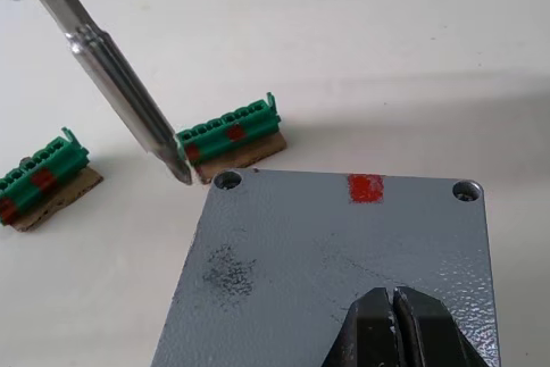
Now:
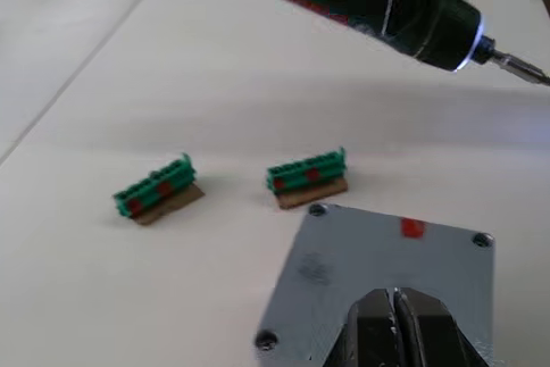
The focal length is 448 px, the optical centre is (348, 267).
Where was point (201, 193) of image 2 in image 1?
[99, 178]
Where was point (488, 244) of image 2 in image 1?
[475, 196]
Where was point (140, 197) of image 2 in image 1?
[10, 195]
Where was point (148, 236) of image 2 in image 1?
[29, 247]
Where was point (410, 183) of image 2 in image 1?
[365, 128]
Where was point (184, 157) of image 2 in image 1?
[66, 134]
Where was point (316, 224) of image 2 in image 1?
[227, 201]
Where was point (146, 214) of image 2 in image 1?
[26, 216]
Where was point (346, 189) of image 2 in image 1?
[284, 147]
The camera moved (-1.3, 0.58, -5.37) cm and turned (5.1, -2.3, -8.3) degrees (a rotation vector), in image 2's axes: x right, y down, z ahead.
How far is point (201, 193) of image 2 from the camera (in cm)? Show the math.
Match in image 1: (99, 178)
Lens distortion: small
With the camera's turn undone = (99, 178) rotated by (-5.1, 2.3, 8.3) degrees = (138, 188)
Shift in x = 138 - 201 = -63 px
Pixels from centre = 138 - 348 = -210 px
Depth = (focal length × move right - pixels from centre × move ahead) / shift = (448 × (-1.3) - (-210) × (-5.37)) / (-63) = (-582.4 - 1127.7) / (-63) = -1710.1 / (-63) = 27.1 cm
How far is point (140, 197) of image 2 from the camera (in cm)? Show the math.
Match in image 1: (10, 195)
Lens distortion: too large to triangulate
Estimated depth ≈ 24.2 cm
